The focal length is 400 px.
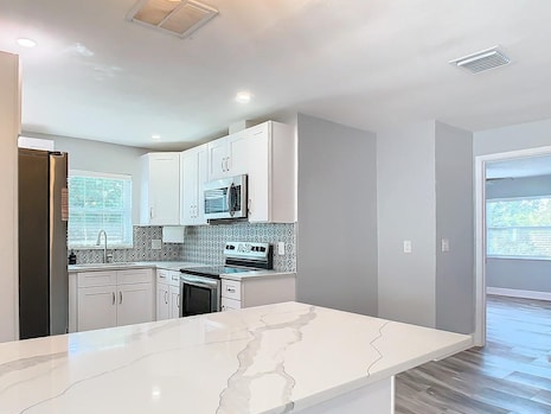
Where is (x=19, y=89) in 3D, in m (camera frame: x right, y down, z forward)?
(-1.24, -0.56, 1.94)

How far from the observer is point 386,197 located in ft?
14.9

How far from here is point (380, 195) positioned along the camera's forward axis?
458 centimetres

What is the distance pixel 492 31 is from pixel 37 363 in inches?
104

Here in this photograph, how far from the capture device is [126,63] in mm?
2662

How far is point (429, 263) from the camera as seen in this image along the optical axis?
13.4 feet

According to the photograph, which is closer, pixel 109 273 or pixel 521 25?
pixel 521 25

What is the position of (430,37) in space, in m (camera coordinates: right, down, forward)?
(0.87, -0.95, 2.40)

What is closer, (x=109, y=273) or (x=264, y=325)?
(x=264, y=325)

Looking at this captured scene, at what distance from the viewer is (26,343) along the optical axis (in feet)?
3.95

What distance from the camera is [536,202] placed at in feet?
26.5

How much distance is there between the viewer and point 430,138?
418 cm

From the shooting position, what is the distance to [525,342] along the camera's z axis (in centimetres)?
469

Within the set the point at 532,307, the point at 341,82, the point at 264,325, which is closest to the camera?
the point at 264,325

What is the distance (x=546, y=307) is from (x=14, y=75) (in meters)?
8.04

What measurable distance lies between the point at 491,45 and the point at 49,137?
432cm

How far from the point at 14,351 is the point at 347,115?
11.2 feet

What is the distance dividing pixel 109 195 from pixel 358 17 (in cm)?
391

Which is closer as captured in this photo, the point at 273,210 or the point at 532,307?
the point at 273,210

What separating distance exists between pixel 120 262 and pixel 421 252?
351 centimetres

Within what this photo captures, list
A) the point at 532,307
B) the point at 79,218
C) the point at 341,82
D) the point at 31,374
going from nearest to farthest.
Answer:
1. the point at 31,374
2. the point at 341,82
3. the point at 79,218
4. the point at 532,307

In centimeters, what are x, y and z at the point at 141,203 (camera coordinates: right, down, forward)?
(-172, -4, 513)

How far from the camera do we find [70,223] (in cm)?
466
